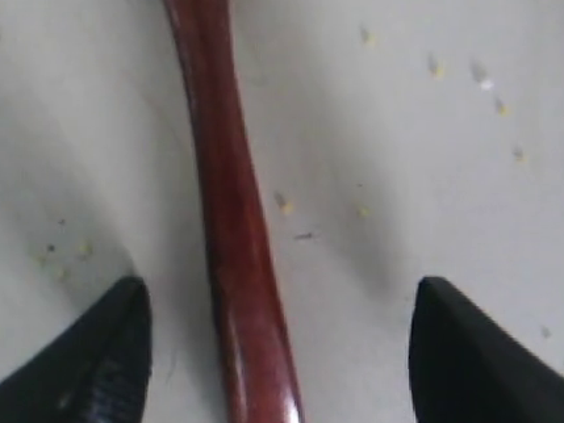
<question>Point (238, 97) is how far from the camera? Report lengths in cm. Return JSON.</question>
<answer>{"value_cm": 11.2}</answer>
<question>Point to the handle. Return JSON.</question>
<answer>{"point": [224, 167]}</answer>
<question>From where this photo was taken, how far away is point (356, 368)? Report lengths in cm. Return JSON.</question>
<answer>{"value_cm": 13.9}</answer>
